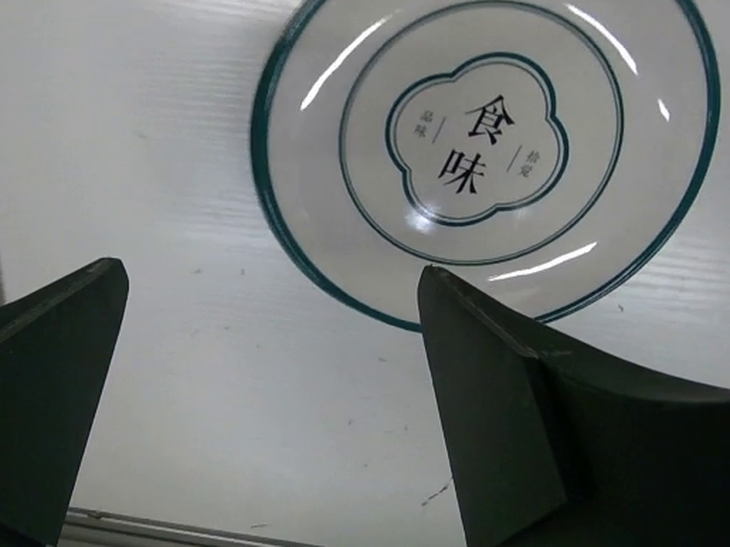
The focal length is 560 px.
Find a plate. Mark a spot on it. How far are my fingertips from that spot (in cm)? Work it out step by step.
Where the fingertips would meet: at (267, 274), depth: about 14.9 cm
Plate: at (486, 104), depth: about 23.6 cm
Forward = object depth - fingertip depth = 23.6 - 14.9 = 8.7 cm
Right of the fingertips: about 8.9 cm
Down from the fingertips: about -6.2 cm
Straight-line distance = sqrt(forward^2 + right^2 + down^2) = sqrt(8.7^2 + 8.9^2 + (-6.2)^2) = 13.9 cm
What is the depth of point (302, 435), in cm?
33.0
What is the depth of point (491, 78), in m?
0.23
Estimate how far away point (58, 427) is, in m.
0.11
